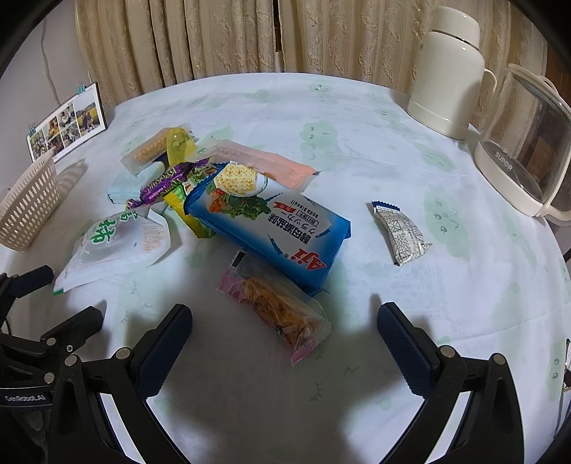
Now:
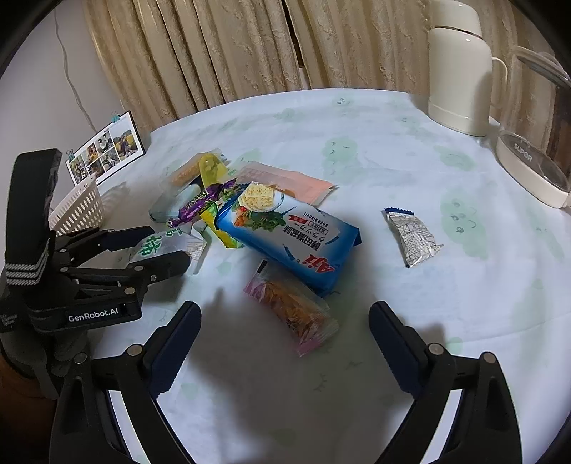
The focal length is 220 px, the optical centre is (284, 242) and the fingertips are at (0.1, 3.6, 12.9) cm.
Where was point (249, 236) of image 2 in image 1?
[225, 223]
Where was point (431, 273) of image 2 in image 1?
[419, 273]
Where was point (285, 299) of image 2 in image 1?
[272, 300]
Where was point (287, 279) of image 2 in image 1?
[272, 276]
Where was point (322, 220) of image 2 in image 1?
[311, 209]
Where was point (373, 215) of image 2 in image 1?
[359, 207]
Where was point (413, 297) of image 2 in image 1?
[404, 297]
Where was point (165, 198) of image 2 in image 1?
[125, 177]
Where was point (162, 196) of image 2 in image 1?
[122, 174]
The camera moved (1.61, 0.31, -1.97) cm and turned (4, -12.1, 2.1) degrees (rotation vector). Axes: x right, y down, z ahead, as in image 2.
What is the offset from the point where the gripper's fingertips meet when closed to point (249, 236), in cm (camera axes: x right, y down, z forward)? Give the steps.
Match in image 1: (225, 223)
Lens distortion: small
Corrected for the turn = (225, 223) rotated by (-4, 12.1, -2.1) degrees = (273, 240)
Shift in x = 273 - 249 = 24 px
Pixels from centre = 273 - 284 = -11 px
Depth = (focal length * move right - pixels from centre * move ahead) / shift = (220 * 1.61 - (-11) * (-1.97)) / 24 = (354.2 - 21.67) / 24 = 332.53 / 24 = 13.9 cm
Right of the camera = (x - centre x) * depth / focal length = (249 - 284) * 13.9 / 220 = -2.2 cm
Down from the camera = (y - centre y) * depth / focal length = (236 - 242) * 13.9 / 220 = -0.4 cm
Offset = (right, down, depth) - fingertips = (-2.2, -0.4, 13.9) - (0.1, 3.6, 12.9) = (-2.3, -4.0, 1.0) cm
Is that point where the fingertips would close? no
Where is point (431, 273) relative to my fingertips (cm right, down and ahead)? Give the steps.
Match in image 1: (419, 273)
Lens distortion: noticeable, but triangulation still works here
Corrected for the turn = (419, 273) rotated by (-4, 12.1, -2.1) degrees = (498, 289)
Shift in x = 498 - 431 = 67 px
Pixels from centre = 498 - 284 = 214 px
Depth = (focal length * move right - pixels from centre * move ahead) / shift = (220 * 1.61 - 214 * (-1.97)) / 67 = (354.2 - (-421.58)) / 67 = 775.78 / 67 = 11.6 cm
Right of the camera: about 9.4 cm
Down from the camera: about 2.0 cm
Offset = (right, down, depth) - fingertips = (9.4, 2.0, 11.6) - (0.1, 3.6, 12.9) = (9.3, -1.6, -1.3) cm
Is that point where the fingertips would close? no
